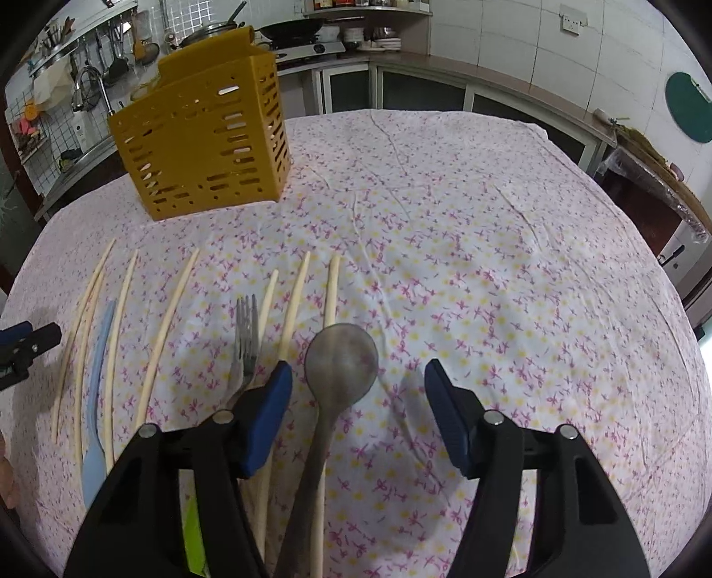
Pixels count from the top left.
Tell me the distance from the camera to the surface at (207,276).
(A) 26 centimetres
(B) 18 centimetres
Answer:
B
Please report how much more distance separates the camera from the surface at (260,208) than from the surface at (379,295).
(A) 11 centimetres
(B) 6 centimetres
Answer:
B
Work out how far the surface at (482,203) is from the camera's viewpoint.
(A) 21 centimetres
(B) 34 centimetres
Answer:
A
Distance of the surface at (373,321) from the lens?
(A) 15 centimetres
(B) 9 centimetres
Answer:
A
